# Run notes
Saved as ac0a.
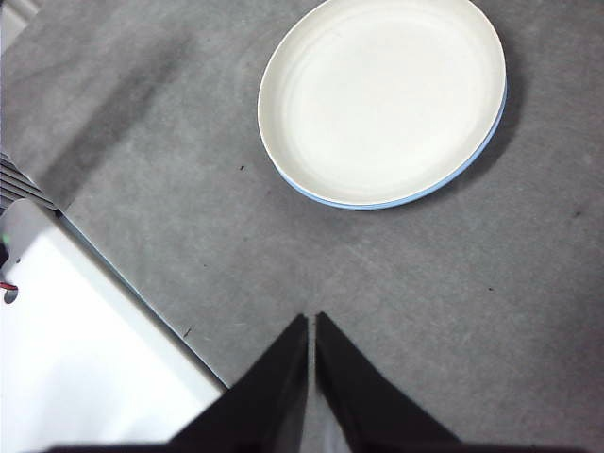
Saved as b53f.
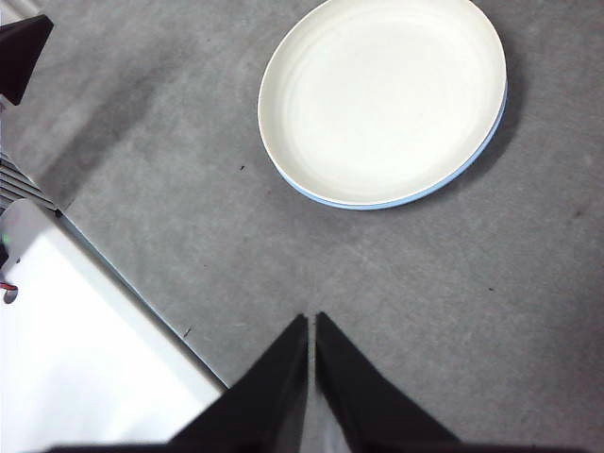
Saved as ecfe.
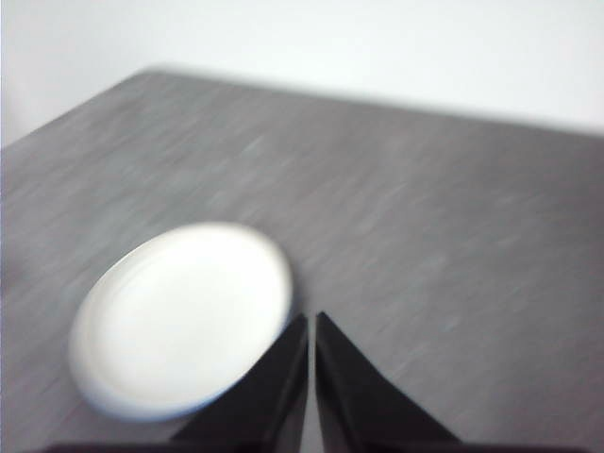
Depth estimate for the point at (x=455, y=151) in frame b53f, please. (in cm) 32.6 cm
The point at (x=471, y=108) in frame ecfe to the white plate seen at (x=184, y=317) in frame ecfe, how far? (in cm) 55.0 cm
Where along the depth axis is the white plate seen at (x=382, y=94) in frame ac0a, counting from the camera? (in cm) 37.4 cm
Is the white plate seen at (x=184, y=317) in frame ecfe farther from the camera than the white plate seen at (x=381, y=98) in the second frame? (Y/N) Y
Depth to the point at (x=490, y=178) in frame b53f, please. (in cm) 32.3 cm
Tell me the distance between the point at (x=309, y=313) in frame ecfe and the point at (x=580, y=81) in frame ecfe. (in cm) 51.1 cm
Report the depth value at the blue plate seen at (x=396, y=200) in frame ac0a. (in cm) 31.7 cm
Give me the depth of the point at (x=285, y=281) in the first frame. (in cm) 35.1 cm
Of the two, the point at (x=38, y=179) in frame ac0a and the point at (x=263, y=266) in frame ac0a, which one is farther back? the point at (x=38, y=179) in frame ac0a
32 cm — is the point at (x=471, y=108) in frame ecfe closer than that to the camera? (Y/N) N
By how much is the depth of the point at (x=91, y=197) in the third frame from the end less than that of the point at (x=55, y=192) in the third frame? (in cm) 17.7 cm
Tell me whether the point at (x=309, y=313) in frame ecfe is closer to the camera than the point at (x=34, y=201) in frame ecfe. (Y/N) Y
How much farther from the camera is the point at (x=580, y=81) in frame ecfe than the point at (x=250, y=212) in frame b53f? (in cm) 21.7 cm
